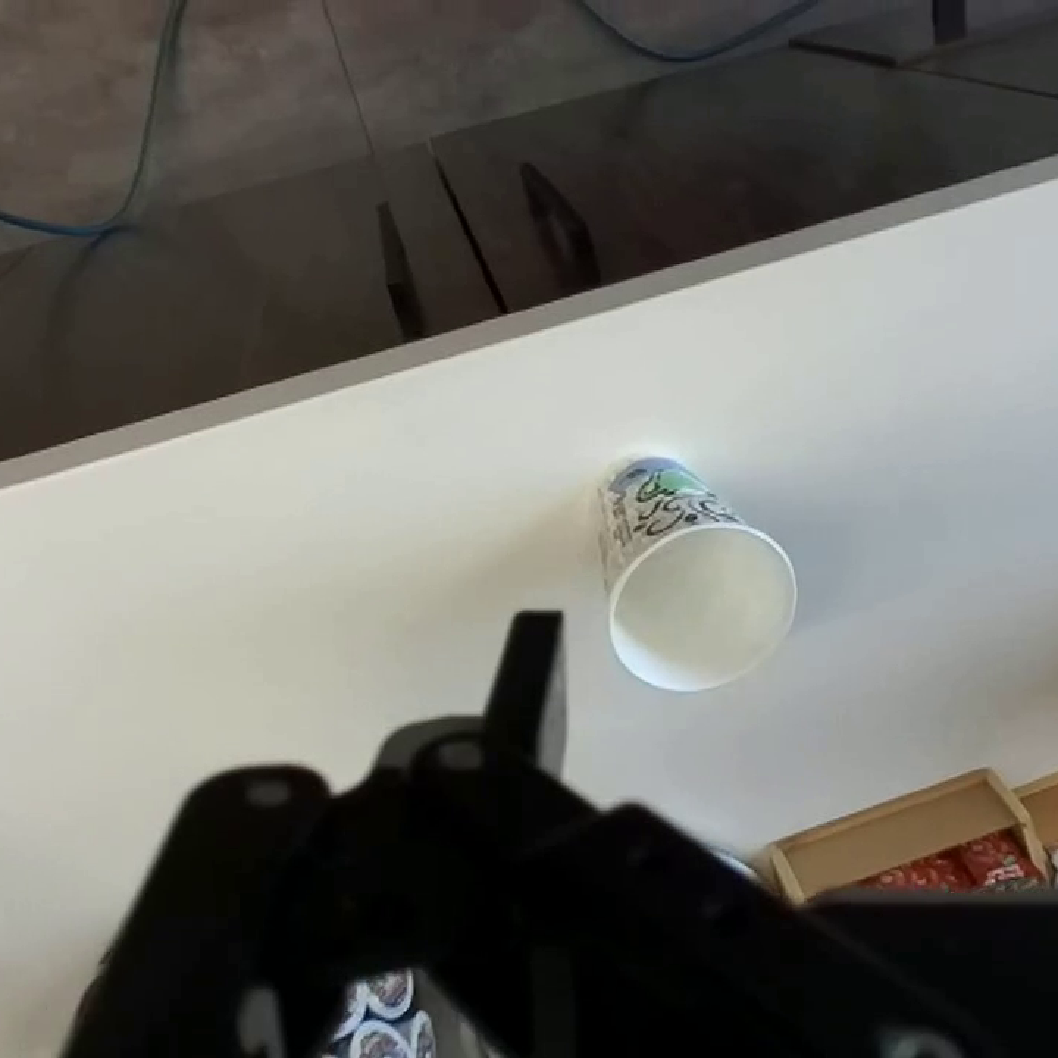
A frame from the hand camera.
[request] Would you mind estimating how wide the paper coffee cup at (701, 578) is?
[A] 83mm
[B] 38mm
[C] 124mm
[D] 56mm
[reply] [A]
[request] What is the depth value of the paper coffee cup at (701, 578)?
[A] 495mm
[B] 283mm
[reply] [A]
